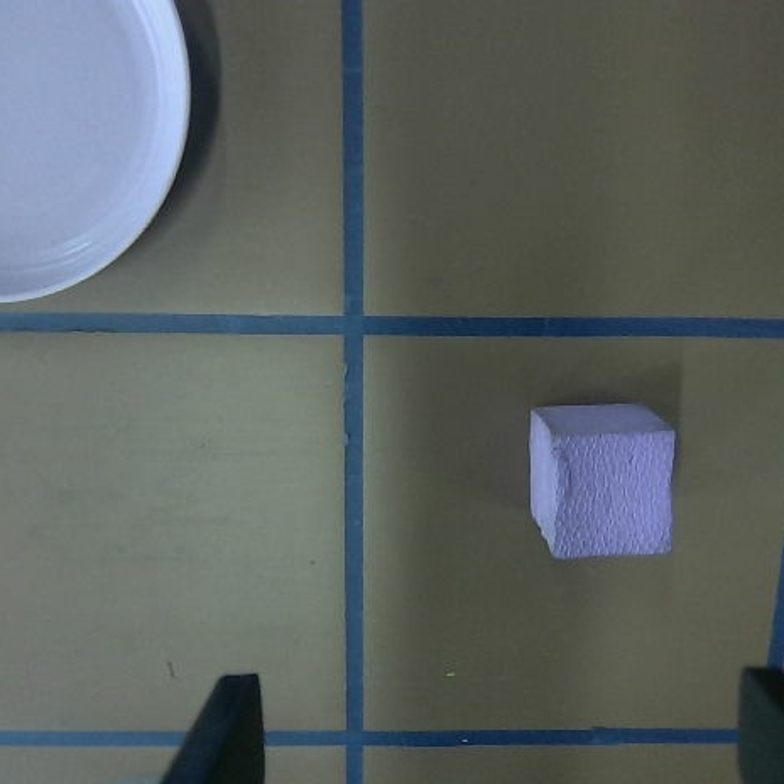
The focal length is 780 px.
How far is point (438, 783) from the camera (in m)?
0.46
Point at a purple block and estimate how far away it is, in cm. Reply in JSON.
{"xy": [600, 457], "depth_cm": 35.0}
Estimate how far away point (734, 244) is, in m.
0.39
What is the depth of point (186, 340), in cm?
39.4
